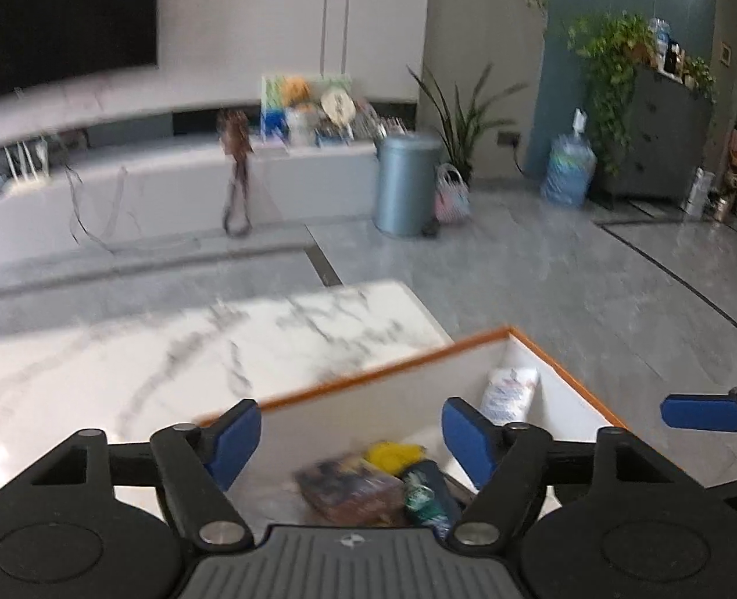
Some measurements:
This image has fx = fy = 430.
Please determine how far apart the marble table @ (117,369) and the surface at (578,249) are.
~1.94 m
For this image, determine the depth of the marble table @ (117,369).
~0.46 m
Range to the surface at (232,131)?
~1.55 m
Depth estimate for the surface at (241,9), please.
~1.44 m
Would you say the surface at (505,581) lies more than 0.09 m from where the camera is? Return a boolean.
False
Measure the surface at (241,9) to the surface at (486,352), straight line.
~1.73 m
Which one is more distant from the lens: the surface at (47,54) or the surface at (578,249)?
The surface at (578,249)
